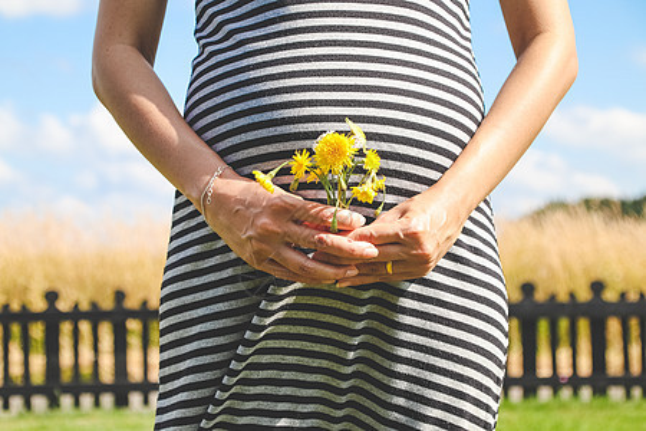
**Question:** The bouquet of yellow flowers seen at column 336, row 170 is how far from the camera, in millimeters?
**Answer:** about 1024 mm

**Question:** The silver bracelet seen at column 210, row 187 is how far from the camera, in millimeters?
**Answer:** about 1072 mm

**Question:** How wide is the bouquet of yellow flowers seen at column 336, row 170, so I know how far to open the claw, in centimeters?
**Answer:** about 13.0 cm

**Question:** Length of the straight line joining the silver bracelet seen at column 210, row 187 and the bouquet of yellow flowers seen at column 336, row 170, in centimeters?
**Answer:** about 13.9 cm

